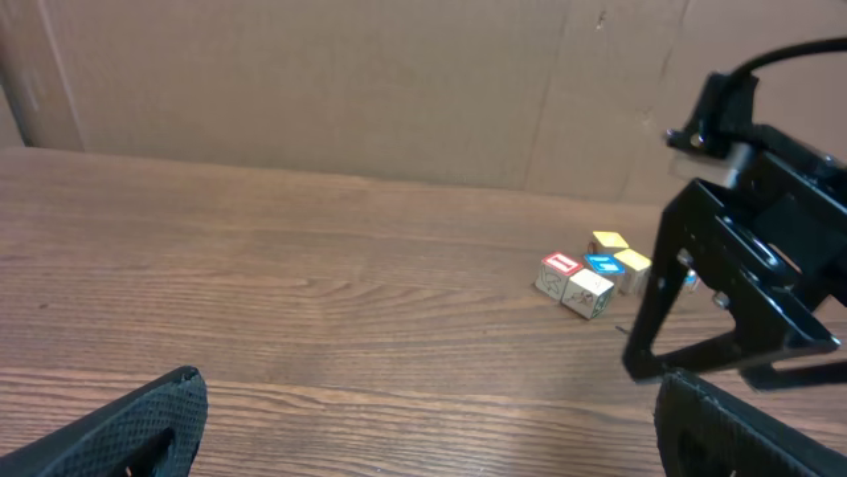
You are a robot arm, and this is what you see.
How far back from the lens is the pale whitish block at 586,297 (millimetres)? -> 380 mm
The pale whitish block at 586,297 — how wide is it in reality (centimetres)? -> 3.9 cm
